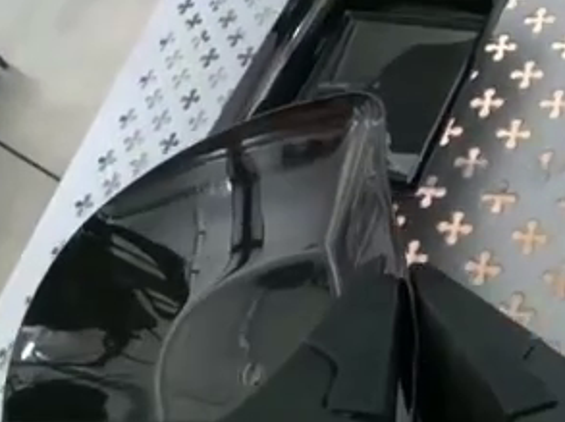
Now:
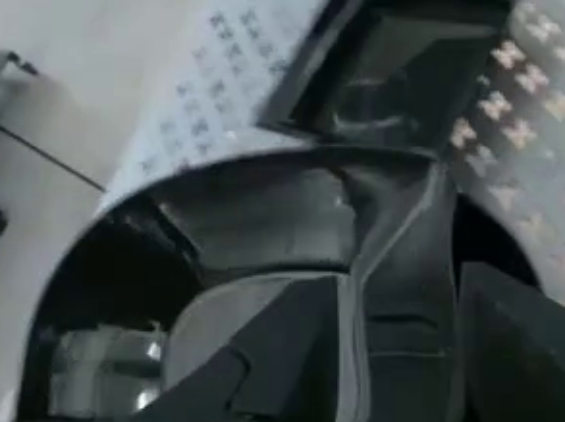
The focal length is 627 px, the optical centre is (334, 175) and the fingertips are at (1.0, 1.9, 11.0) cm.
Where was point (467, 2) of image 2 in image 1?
[445, 5]
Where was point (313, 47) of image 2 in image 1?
[282, 41]
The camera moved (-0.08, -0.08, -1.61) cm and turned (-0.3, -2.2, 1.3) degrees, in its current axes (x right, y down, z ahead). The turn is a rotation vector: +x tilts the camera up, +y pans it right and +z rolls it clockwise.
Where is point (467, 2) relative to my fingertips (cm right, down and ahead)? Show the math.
Same point in image 1: (445, 5)
Lens distortion: small
With the camera's turn undone = (445, 5) rotated by (0.3, 2.2, -1.3) degrees = (466, -3)
Shift in y = -3 - 2 = -5 px, too small to triangulate
Depth by eye ≈ 17.2 cm
Right of the camera = (x - centre x) · depth / focal length = (467 - 334) · 17.2 / 627 = 3.6 cm
Down from the camera = (y - centre y) · depth / focal length = (2 - 175) · 17.2 / 627 = -4.7 cm
Offset = (right, down, depth) - fingertips = (3.6, -4.7, 17.2) - (1.0, 1.9, 11.0) = (2.6, -6.6, 6.2) cm
Between the fingers? no
